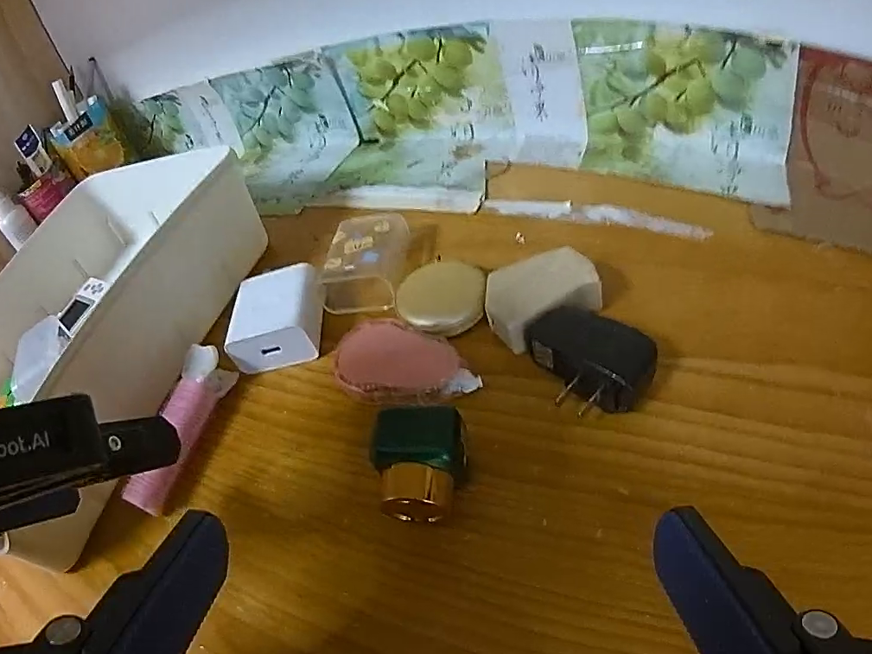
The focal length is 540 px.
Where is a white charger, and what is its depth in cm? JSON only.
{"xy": [276, 318], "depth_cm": 29.6}
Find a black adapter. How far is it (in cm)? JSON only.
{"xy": [595, 357], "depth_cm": 23.5}
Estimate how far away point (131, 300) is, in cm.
27.9
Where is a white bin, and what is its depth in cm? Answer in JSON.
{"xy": [150, 262], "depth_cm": 28.6}
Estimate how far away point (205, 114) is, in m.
0.504
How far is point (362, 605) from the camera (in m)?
0.215
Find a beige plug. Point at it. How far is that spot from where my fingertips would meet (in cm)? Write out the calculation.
Where the fingertips would meet: pixel (448, 509), depth ≈ 12.9 cm
Beige plug: pixel (544, 292), depth ≈ 26.7 cm
Forward = object depth - fingertip depth = 26.7 - 12.9 = 13.8 cm
Right of the fingertips ≈ 5.0 cm
Down from the fingertips ≈ -7.2 cm
Total distance = √(forward² + right² + down²) = √(13.8² + 5.0² + (-7.2)²) = 16.3 cm
